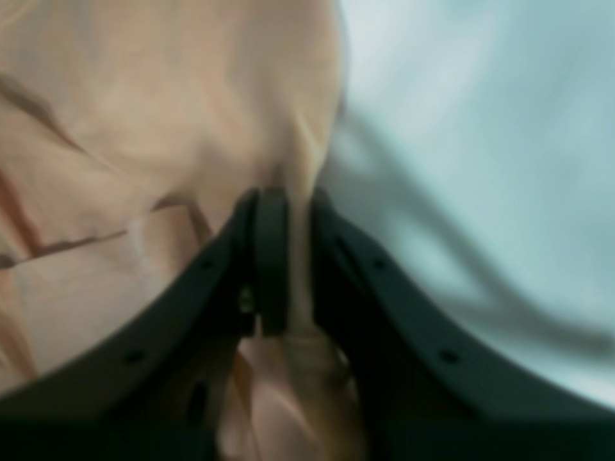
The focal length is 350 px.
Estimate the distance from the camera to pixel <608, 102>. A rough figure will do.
100 mm
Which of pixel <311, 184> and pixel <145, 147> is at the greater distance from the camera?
pixel <145, 147>
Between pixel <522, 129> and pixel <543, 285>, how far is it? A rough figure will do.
48 mm
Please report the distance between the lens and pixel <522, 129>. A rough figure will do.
107 mm
